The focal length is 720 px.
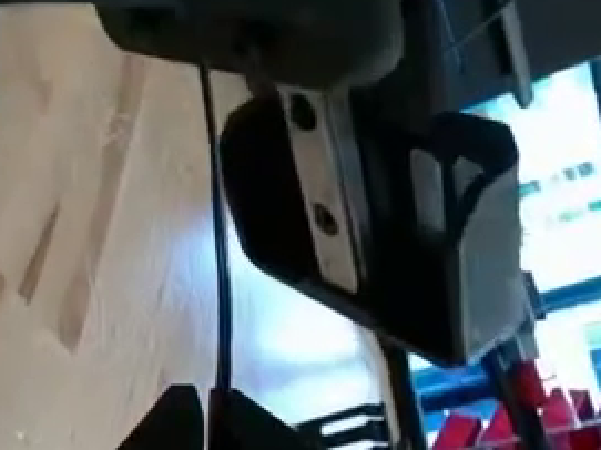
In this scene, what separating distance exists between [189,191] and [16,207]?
151 millimetres

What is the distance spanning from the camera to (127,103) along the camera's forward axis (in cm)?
31.2

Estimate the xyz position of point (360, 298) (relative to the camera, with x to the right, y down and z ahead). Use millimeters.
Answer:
(10, 13, 128)

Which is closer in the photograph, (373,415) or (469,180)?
(469,180)

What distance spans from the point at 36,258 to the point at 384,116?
0.395ft

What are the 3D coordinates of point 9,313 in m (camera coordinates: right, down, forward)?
(-0.075, 0.023, 0.176)

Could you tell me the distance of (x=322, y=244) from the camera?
0.425 feet

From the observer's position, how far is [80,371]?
19.9 cm

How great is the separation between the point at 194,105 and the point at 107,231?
0.557 feet

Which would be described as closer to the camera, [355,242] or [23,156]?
[355,242]

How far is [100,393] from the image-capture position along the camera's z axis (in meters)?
0.204

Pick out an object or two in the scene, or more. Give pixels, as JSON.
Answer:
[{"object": "thin black strip", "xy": [220, 375]}]

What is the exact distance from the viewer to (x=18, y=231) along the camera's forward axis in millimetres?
193

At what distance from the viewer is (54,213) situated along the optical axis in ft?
0.709

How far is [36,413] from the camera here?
0.171 m

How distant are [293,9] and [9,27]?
0.188 m

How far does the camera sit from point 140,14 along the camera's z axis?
0.103 m

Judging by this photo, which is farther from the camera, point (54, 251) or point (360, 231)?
point (54, 251)
